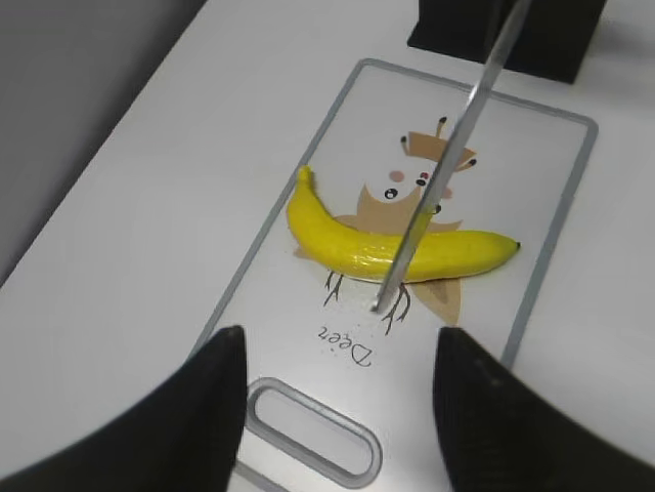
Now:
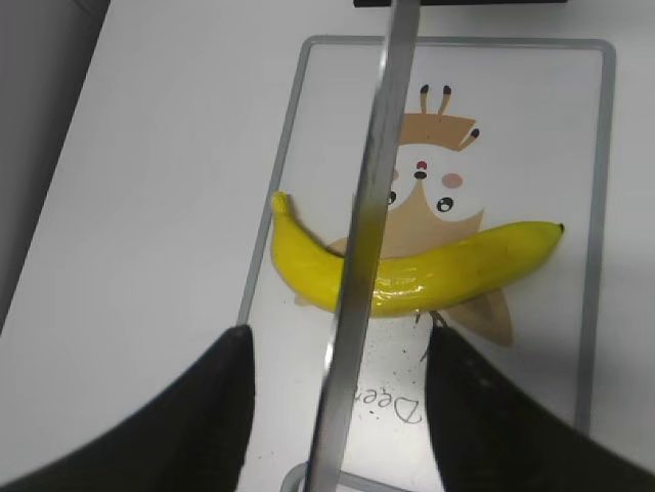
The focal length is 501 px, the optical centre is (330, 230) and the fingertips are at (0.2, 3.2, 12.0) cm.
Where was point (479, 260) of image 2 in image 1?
[447, 251]
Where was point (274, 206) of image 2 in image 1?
[300, 176]
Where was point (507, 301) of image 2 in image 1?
[461, 291]
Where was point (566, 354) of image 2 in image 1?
[497, 343]
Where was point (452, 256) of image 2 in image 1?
[427, 241]
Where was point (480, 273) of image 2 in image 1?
[445, 260]
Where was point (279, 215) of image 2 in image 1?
[302, 183]
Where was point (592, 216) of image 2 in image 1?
[545, 244]
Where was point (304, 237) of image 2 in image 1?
[318, 205]
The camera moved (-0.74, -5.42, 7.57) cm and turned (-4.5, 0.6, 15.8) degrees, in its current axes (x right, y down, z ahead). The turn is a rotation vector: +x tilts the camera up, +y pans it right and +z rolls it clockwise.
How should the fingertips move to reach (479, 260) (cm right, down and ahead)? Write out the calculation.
Same point in image 1: (447, 251)
Lens distortion: small
Corrected for the turn = (447, 251) rotated by (4.5, -0.6, -15.8) degrees = (438, 180)
Shift in y = 180 − 260 = -80 px
Pixels from centre = 180 − 230 = -50 px
Depth = (focal length × move down − pixels from centre × move ahead) / shift = (501 × (-5.42) − (-50) × 7.57) / (-80) = (-2715.42 − (-378.5)) / (-80) = -2336.92 / (-80) = 29.2 cm
Right of the camera = (x − centre x) × depth / focal length = (479 − 330) × 29.2 / 501 = 8.7 cm
Down from the camera = (y − centre y) × depth / focal length = (260 − 230) × 29.2 / 501 = 1.7 cm
Offset = (right, down, depth) − fingertips = (8.7, 1.7, 29.2) − (0.2, 3.2, 12.0) = (8.5, -1.5, 17.2) cm
Would the fingertips close on that exact spot? no
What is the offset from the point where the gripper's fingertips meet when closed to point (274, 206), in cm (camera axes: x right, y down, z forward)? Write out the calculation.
Same point in image 1: (300, 176)
Lens distortion: small
Corrected for the turn = (300, 176) rotated by (4.5, -0.6, -15.8) degrees = (275, 147)
Shift in y = 147 − 206 = -59 px
Pixels from centre = 147 − 230 = -83 px
Depth = (focal length × move down − pixels from centre × move ahead) / shift = (501 × (-5.42) − (-83) × 7.57) / (-59) = (-2715.42 − (-628.31)) / (-59) = -2087.11 / (-59) = 35.4 cm
Right of the camera = (x − centre x) × depth / focal length = (274 − 330) × 35.4 / 501 = -4.0 cm
Down from the camera = (y − centre y) × depth / focal length = (206 − 230) × 35.4 / 501 = -1.7 cm
Offset = (right, down, depth) − fingertips = (-4.0, -1.7, 35.4) − (0.2, 3.2, 12.0) = (-4.2, -4.9, 23.4) cm
Would the fingertips close on that exact spot? no
